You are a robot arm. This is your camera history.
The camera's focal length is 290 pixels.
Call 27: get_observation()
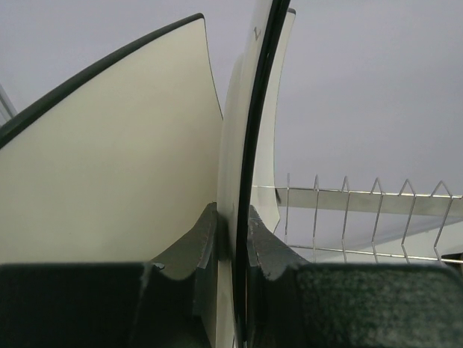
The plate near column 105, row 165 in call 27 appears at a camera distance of thirteen centimetres.
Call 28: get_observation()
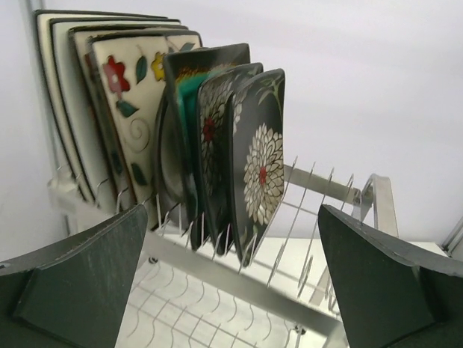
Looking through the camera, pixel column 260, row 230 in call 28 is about thirty-seven centimetres away.
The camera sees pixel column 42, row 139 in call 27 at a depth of ten centimetres.
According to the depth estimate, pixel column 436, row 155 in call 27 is fifty-eight centimetres from the camera.
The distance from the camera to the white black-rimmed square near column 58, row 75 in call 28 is twenty-seven centimetres.
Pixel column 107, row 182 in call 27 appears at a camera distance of thirteen centimetres.
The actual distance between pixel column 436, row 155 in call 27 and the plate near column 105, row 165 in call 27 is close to sixty-five centimetres.
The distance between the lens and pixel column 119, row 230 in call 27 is fourteen centimetres.
